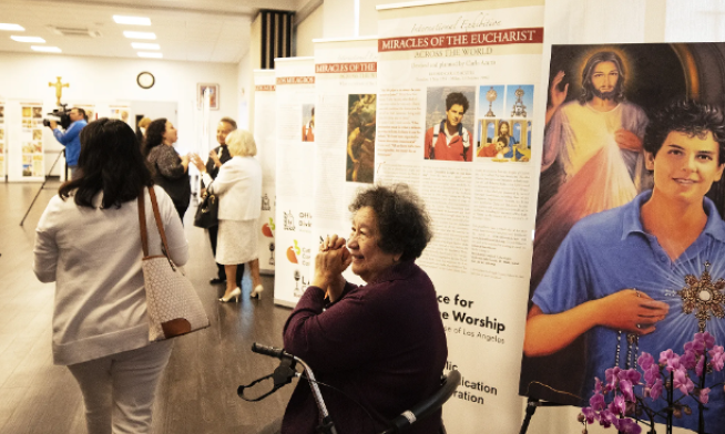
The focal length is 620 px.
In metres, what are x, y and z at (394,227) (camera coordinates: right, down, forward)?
(0.09, 0.03, 1.87)

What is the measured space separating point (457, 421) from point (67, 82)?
16255 millimetres

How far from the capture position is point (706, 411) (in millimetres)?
1701

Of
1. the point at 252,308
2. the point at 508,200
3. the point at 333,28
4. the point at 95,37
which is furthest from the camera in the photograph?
the point at 95,37

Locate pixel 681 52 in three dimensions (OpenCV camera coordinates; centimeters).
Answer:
(86, -44, 182)

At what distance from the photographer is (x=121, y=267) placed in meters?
2.01

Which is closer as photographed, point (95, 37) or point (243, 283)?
point (243, 283)

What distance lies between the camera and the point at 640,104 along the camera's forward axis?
1.89 meters

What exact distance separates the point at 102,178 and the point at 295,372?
36.2 inches

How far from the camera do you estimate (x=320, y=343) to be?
1.73 meters

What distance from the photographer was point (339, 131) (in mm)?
4335

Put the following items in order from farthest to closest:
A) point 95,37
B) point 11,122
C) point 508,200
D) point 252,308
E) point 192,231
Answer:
1. point 11,122
2. point 95,37
3. point 192,231
4. point 252,308
5. point 508,200

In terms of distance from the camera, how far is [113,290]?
1.99 m

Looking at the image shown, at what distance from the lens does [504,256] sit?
247cm

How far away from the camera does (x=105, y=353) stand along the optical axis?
1946mm

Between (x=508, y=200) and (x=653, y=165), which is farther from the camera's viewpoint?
(x=508, y=200)

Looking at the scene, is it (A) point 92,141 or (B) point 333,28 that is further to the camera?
(B) point 333,28

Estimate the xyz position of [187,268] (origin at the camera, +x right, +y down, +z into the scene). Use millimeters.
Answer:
(-1961, 578, 6761)

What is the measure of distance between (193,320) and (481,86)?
1.46 meters

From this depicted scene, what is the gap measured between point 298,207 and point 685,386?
4.08m

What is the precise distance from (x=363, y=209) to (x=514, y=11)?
1.12m

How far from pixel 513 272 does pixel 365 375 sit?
933 mm

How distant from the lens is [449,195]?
102 inches
